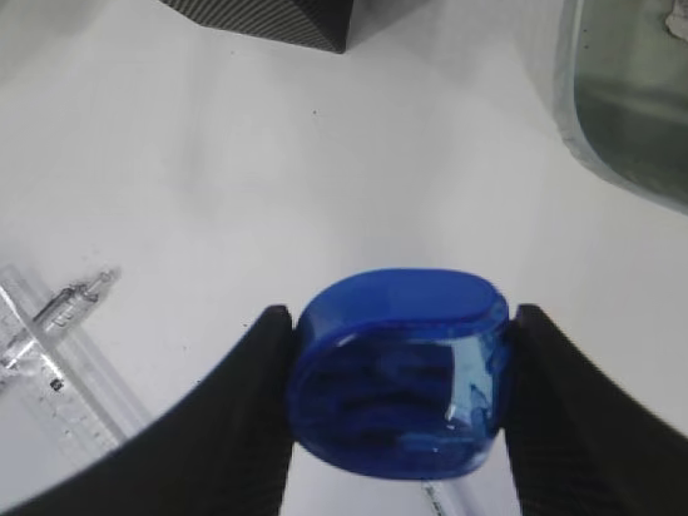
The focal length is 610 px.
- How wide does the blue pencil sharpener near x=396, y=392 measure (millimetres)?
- About 36 mm.
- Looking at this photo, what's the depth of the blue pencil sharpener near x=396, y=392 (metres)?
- Looks like 0.102 m.
